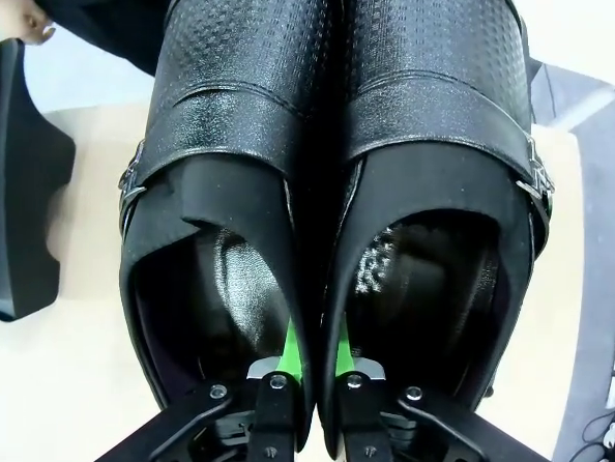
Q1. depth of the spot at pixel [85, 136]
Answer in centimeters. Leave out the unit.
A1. 33.1

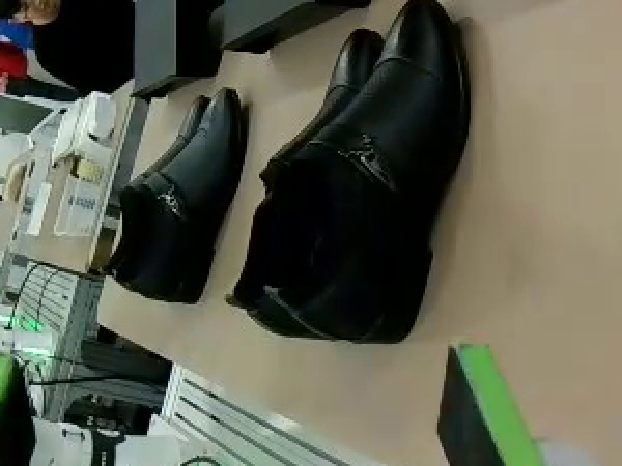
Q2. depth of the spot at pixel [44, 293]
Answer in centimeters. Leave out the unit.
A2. 247.4

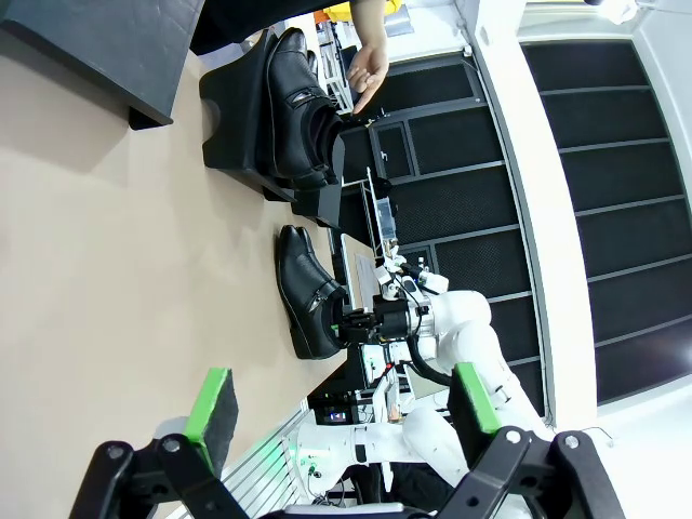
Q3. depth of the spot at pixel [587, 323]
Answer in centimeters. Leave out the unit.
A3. 388.7

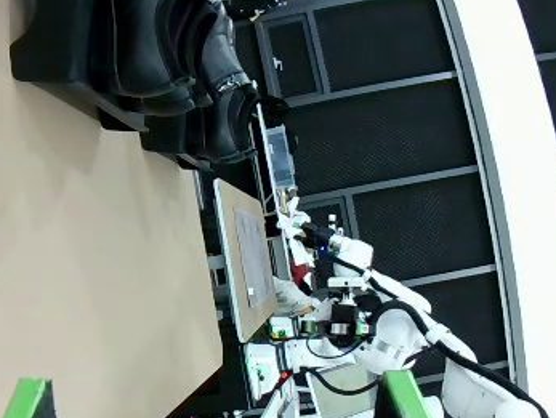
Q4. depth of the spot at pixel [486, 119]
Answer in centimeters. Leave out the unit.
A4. 434.6

